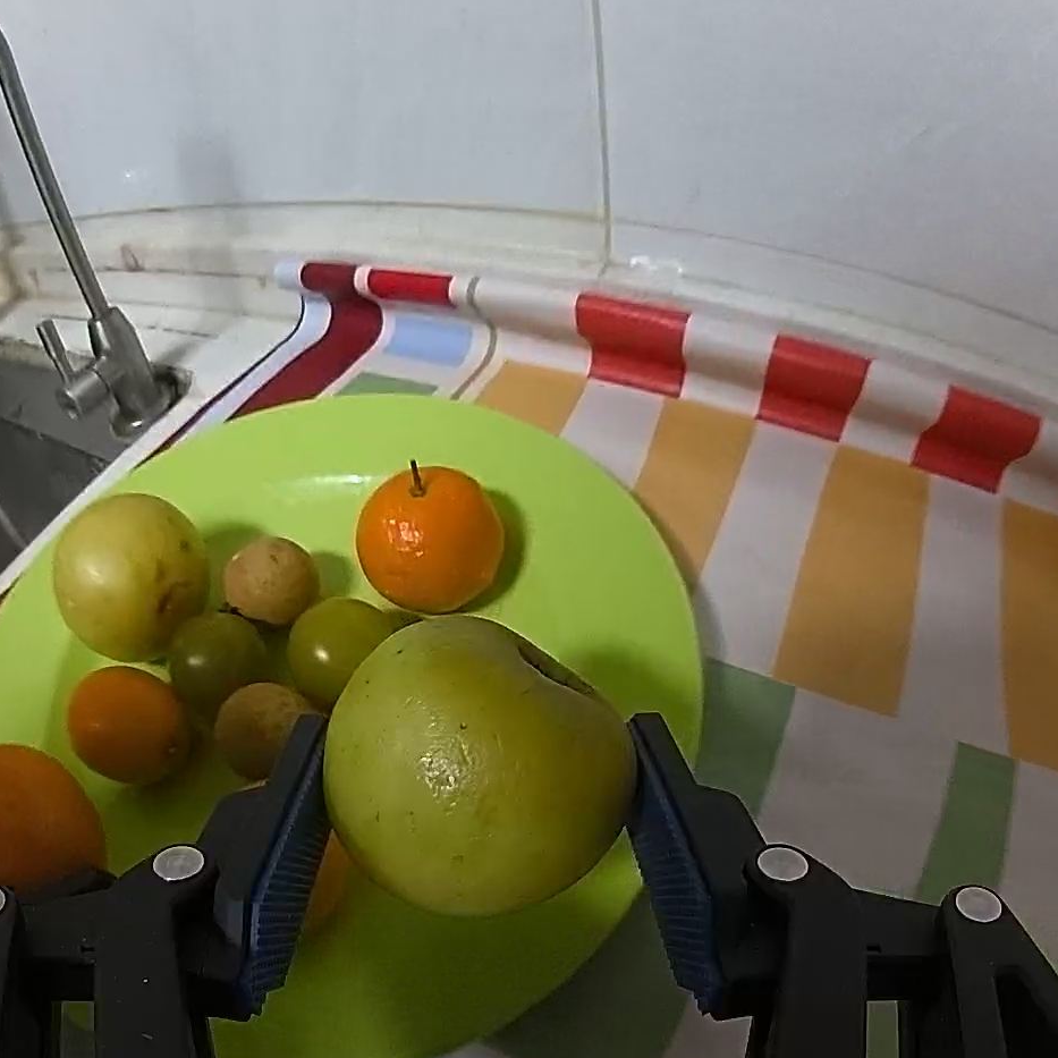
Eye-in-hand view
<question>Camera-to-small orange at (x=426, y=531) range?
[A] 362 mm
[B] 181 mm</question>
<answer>B</answer>
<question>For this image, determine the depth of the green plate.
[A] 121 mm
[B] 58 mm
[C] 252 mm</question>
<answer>A</answer>
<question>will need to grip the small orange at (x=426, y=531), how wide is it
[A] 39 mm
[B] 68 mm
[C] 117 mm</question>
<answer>A</answer>
